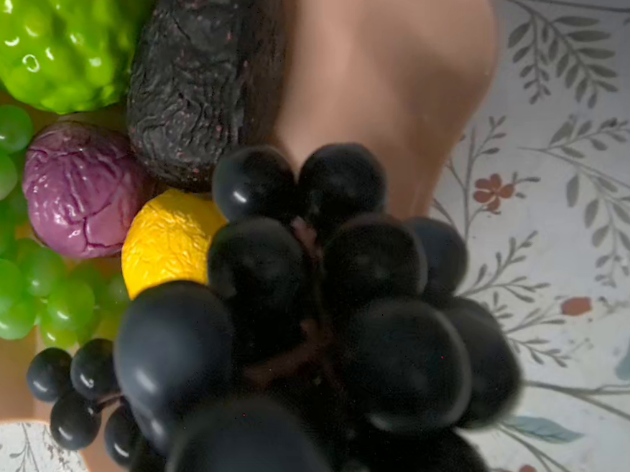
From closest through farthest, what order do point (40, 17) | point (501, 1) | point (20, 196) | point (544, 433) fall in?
point (40, 17)
point (20, 196)
point (501, 1)
point (544, 433)

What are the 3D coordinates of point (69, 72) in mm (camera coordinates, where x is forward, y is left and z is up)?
(146, 83, 52)

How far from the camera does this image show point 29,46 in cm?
13.7

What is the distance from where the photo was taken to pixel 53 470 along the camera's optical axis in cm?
24.8

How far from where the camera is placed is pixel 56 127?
167 millimetres

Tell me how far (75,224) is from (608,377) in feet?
0.662

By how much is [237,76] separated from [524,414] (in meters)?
0.164

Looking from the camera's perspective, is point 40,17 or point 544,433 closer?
point 40,17

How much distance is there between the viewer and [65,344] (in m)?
0.181

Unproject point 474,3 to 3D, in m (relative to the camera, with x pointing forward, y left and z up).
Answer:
(0.136, -0.040, 0.058)

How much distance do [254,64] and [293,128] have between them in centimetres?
4.6

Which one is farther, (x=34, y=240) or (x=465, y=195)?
(x=465, y=195)

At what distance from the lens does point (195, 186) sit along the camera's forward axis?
0.564 feet

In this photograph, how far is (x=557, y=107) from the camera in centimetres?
20.4

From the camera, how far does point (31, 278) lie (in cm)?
17.0

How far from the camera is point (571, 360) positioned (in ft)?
0.715

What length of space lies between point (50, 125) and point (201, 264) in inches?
3.30

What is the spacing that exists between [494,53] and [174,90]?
92mm

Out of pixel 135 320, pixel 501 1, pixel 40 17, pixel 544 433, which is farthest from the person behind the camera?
pixel 544 433

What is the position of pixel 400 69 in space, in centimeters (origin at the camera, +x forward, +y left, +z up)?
(16.1, -2.6, 5.0)

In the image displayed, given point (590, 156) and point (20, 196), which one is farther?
point (590, 156)

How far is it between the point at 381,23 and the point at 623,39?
0.303 ft

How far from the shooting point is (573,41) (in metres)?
0.199
